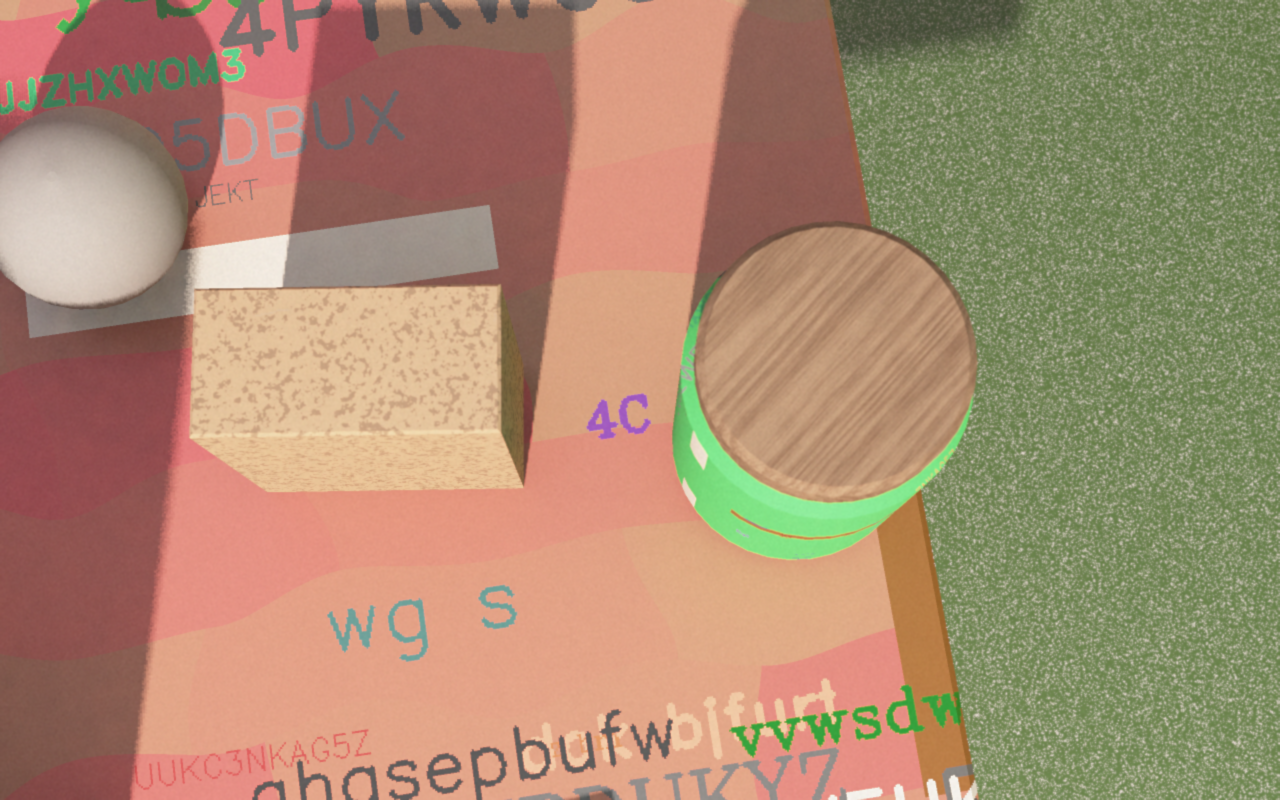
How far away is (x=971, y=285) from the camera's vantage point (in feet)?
4.313

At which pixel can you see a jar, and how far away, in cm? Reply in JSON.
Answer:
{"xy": [820, 388], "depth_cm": 39.8}

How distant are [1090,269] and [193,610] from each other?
94.7 centimetres

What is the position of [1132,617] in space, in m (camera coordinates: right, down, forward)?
(0.352, 0.155, 1.269)

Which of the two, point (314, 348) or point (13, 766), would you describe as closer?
point (314, 348)

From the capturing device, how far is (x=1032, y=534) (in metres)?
1.280

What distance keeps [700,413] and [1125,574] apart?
36.66 inches

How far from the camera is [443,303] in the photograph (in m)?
0.426

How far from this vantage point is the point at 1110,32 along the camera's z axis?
1.353m

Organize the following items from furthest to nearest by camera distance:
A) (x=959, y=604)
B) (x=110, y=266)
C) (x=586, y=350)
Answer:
(x=959, y=604) → (x=586, y=350) → (x=110, y=266)

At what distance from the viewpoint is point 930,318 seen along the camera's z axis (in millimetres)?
401

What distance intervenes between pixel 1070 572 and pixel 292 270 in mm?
871

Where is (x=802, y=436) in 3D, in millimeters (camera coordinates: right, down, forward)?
(36, 8, 396)

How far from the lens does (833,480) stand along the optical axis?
0.394 m

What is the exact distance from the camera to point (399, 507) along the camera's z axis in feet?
1.677

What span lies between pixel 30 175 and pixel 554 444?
16.1cm

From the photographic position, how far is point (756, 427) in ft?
1.300

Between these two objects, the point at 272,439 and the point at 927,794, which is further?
the point at 927,794
